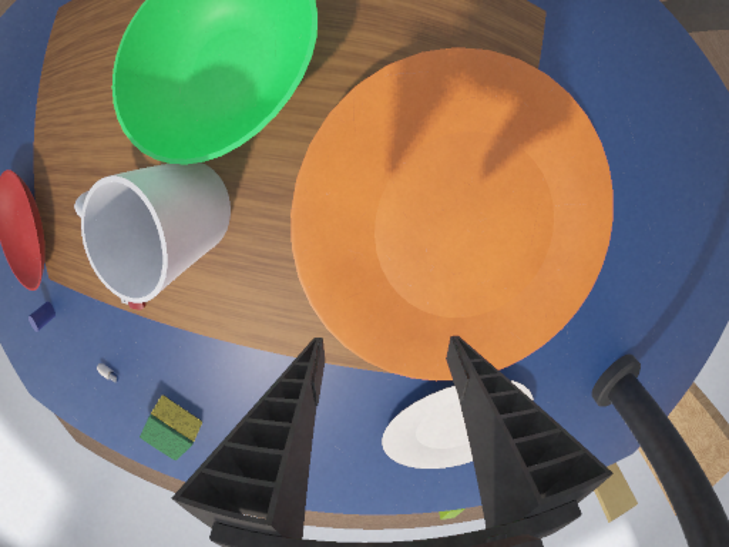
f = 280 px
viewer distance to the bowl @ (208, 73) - 0.141 m
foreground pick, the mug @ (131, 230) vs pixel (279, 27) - pixel (279, 27)
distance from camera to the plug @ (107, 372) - 0.257 m
